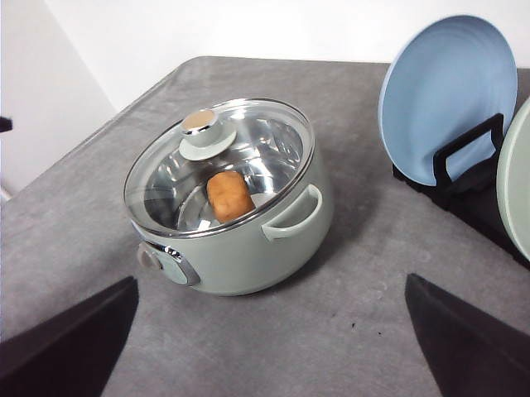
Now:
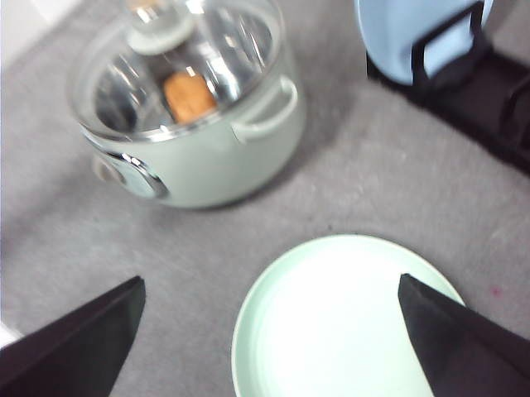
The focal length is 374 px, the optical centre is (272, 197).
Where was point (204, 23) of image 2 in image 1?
[244, 128]
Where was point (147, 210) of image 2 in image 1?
[181, 293]
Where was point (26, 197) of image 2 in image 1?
[74, 271]
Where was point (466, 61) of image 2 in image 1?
[487, 168]
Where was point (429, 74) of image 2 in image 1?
[452, 176]
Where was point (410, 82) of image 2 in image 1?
[434, 183]
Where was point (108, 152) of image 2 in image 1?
[150, 242]
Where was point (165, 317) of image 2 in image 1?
out of view
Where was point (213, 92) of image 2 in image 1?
[249, 184]
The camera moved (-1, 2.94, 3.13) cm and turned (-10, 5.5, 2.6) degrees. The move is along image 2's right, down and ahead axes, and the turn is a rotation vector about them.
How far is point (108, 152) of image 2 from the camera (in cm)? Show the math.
In image 1: (150, 242)
Lens distortion: small
Without the rotation = (150, 242) rotated by (10, -5.5, -2.6) degrees = (111, 183)
Shift in y = 183 - 152 = 31 px
Pixels from centre = 183 - 197 = -14 px
Depth = (focal length * move down - pixels from centre * move ahead) / shift = (374 * 2.94 - (-14) * 3.13) / 31 = (1099.56 - (-43.82)) / 31 = 1143.38 / 31 = 36.9 cm
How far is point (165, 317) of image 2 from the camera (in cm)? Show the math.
In image 1: out of view, so can't triangulate
Depth: about 38.7 cm
